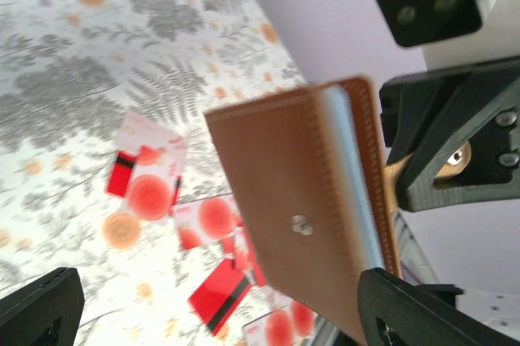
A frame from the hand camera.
### In pixel coordinates, is x of the wallet minus x of the red card @ (x=214, y=300) positive or negative?
positive

### First claim: the red card @ (x=214, y=300) is not nearer the camera than the wallet. Second claim: the wallet is not nearer the camera than the red card @ (x=214, y=300). Which is accurate, the first claim or the second claim?
the first claim

### Viewed from the camera, which direction does the red card @ (x=214, y=300) move if it trades places with the wallet: right or left?
right

### With y growing downward, would a filter keeping objects whose y is smaller than the y of the red card @ (x=214, y=300) keep the wallet?
yes

### When rendering a z-buffer whose values increase with distance from the camera, which has the larger value, the red card @ (x=214, y=300) or the wallet?
the red card

